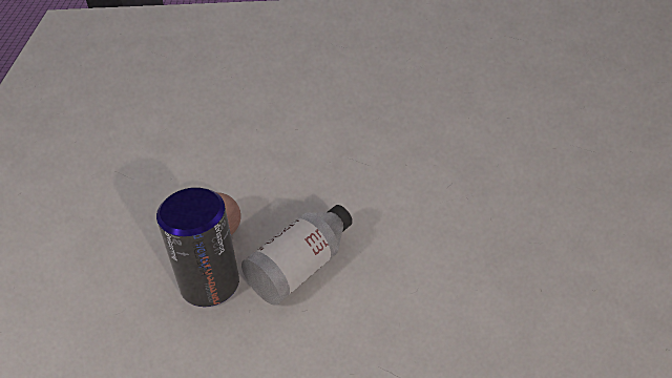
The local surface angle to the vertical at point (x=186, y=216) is 90°.
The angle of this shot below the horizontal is 43°.
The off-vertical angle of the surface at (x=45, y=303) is 90°.
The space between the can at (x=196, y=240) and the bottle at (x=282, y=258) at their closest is 0.6 cm.
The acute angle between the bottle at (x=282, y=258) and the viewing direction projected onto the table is 42°.
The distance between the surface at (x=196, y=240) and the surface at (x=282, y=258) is 9.5 cm.
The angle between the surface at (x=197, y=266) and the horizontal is 90°.
